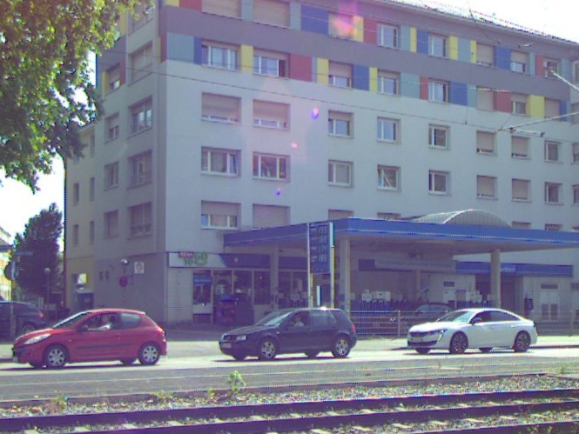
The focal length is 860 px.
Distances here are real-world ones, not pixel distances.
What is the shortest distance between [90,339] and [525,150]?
45.2m

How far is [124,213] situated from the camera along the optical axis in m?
48.4

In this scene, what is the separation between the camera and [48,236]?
64729 mm

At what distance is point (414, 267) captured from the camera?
52.6m

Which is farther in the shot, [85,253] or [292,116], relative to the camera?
[85,253]

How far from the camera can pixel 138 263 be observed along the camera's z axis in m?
44.3

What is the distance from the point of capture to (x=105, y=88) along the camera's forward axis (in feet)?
169

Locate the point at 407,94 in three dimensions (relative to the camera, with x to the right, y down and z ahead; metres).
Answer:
(7.18, -7.26, 54.28)

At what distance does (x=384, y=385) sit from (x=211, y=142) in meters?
33.0

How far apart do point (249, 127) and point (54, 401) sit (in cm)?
3658

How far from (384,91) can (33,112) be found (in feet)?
93.8

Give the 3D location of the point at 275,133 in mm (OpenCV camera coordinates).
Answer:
(-881, -4500, 48655)

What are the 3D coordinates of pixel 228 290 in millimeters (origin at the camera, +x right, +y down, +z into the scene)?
(-3307, 3787, 45525)

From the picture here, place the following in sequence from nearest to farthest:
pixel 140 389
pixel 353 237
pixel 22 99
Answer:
pixel 140 389 < pixel 22 99 < pixel 353 237

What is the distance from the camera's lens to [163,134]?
44.8 m

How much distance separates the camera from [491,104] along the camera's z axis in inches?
2300

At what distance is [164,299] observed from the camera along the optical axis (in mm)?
44297

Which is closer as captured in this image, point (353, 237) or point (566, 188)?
point (353, 237)

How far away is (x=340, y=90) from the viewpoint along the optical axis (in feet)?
169

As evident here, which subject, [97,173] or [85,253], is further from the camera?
[85,253]

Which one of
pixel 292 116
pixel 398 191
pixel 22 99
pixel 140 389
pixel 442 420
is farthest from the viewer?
pixel 398 191

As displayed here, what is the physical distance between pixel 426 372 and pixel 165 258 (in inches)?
1148

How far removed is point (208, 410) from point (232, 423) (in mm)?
1322
